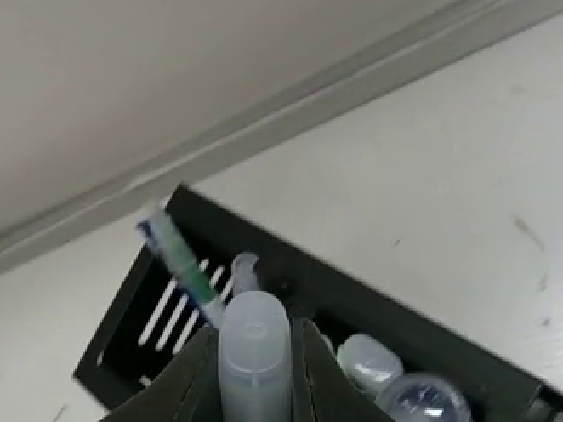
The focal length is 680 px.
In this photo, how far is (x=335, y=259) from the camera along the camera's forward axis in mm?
414

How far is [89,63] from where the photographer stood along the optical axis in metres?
0.445

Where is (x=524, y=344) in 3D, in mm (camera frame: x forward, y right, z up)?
(337, 123, -68)

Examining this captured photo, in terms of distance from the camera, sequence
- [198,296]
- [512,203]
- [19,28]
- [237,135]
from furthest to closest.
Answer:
[237,135] > [19,28] > [512,203] > [198,296]

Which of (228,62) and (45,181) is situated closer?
(228,62)

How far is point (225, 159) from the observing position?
0.503 metres

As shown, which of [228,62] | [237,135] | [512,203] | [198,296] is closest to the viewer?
[198,296]

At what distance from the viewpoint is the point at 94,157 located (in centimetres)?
54.5

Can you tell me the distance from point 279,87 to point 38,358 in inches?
11.26

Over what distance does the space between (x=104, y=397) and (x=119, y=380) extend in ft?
0.036

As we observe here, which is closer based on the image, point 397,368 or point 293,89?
point 397,368

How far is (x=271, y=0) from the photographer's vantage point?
1.375 feet

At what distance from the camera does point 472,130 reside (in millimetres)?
395

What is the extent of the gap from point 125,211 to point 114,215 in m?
0.011

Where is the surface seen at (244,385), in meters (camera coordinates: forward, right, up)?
(0.120, -0.007, -0.032)

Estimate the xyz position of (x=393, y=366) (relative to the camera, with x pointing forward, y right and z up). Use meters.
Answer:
(0.226, 0.038, -0.053)

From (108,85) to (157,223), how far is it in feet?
0.675

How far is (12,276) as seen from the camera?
589 millimetres

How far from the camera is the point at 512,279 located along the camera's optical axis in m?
0.352

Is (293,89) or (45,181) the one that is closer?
(293,89)

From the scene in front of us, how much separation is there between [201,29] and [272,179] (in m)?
0.108

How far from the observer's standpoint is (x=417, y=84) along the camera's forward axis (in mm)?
427

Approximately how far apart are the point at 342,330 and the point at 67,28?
27.3 centimetres
